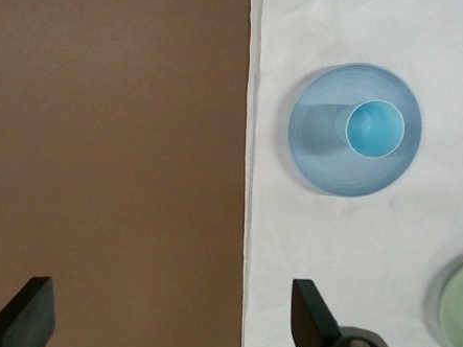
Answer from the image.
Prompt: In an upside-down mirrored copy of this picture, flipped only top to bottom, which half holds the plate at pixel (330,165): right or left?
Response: right

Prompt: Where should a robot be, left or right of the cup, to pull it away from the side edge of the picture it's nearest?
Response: left

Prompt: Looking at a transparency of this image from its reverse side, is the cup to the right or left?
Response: left

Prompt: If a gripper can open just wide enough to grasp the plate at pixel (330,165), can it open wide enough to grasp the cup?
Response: yes

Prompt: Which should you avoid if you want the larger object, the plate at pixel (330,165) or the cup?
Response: the cup

